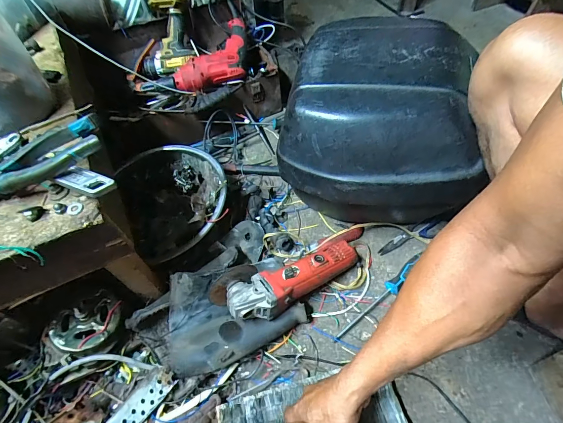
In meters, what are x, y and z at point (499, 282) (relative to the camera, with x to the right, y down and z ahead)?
(0.205, 0.067, 0.309)

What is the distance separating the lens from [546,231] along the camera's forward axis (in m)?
0.266

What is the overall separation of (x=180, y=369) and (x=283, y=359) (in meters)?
0.174

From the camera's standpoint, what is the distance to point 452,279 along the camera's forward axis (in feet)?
1.057

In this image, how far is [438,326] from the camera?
33.2 centimetres

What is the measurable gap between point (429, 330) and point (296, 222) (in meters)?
0.440

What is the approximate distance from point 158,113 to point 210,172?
0.256 meters

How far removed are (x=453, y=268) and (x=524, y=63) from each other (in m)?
0.256

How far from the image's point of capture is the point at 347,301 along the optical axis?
0.634 meters

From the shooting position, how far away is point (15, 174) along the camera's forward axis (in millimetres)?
373

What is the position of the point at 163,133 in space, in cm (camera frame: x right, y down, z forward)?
(-29.9, -19.8, 83.3)

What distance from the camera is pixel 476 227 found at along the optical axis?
0.313 m

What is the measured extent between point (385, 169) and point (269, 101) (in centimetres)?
50.4

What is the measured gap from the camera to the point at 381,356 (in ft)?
1.222

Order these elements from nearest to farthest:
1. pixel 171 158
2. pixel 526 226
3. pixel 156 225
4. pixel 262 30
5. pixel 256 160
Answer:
1. pixel 526 226
2. pixel 156 225
3. pixel 171 158
4. pixel 256 160
5. pixel 262 30

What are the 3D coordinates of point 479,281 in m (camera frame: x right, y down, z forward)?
(0.190, 0.068, 0.315)

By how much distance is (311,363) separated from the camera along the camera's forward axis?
576 mm

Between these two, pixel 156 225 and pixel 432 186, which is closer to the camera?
pixel 432 186

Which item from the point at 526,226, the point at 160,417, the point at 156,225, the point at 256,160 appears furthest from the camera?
the point at 256,160

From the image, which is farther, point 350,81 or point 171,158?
point 171,158

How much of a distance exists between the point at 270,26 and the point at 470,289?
3.003 ft

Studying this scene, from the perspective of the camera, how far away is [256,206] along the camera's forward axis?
29.03 inches
